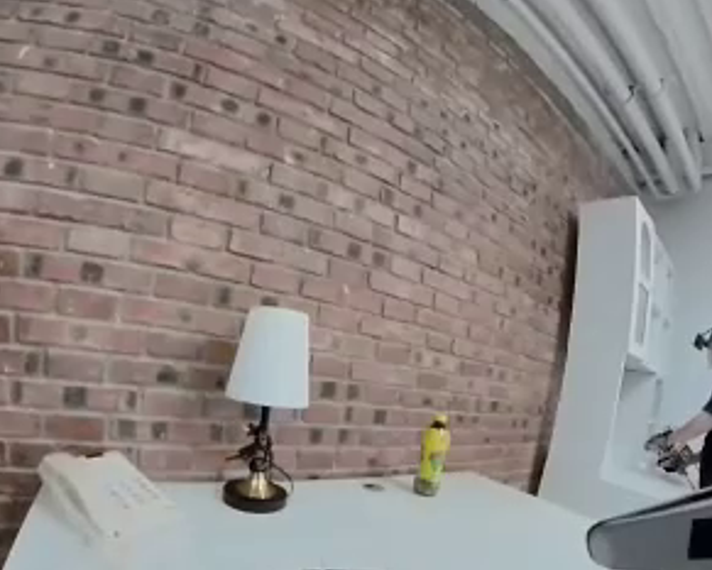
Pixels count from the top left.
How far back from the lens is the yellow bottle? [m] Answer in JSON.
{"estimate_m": 0.828}
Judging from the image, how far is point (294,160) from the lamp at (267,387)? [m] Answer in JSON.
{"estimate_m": 0.545}
